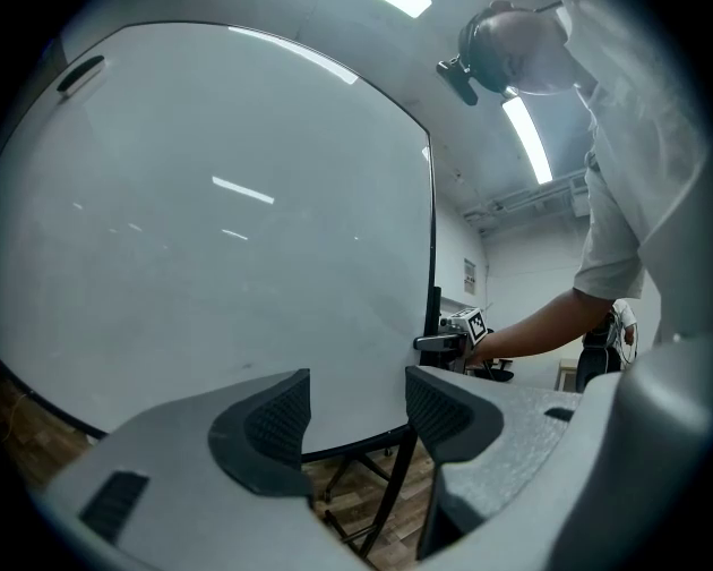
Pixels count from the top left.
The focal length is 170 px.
Question: Relative to the camera, is the spot at pixel (295, 233) nearer than the spot at pixel (496, 260)?
A) No
B) Yes
Answer: B) Yes

Question: Tell me how far into the scene the spot at pixel (328, 428) sits, measured from the camera.
A) 6.1 cm
B) 23.7 cm
C) 12.0 cm
Answer: B) 23.7 cm

Question: If I'm looking through this camera, how far away is the spot at pixel (454, 326)?
A) 36.3 cm
B) 123.4 cm
C) 67.0 cm
D) 227.4 cm
Answer: A) 36.3 cm

Question: What's the length of the vector from the spot at pixel (309, 355) to the spot at pixel (308, 329)?
A) 3.6 cm
B) 1.7 cm
C) 7.7 cm
Answer: A) 3.6 cm

Question: Give an estimate of the distance between the spot at pixel (496, 260) and the spot at pixel (295, 233).
A) 120.7 cm
B) 393.7 cm
C) 265.4 cm
D) 179.0 cm
Answer: B) 393.7 cm

Question: In the actual world, the spot at pixel (454, 326) is how far from the spot at pixel (292, 329)?
A) 35.2 cm
B) 50.7 cm
C) 73.2 cm
Answer: A) 35.2 cm

Question: How far into the scene is the spot at pixel (292, 329), counting from the camera?
A) 20.3 cm
B) 36.5 cm
C) 11.3 cm
D) 6.3 cm
Answer: A) 20.3 cm

Question: Let me know the depth of the spot at pixel (308, 329).
A) 154.8 cm
B) 80.0 cm
C) 41.3 cm
D) 21.4 cm
Answer: D) 21.4 cm

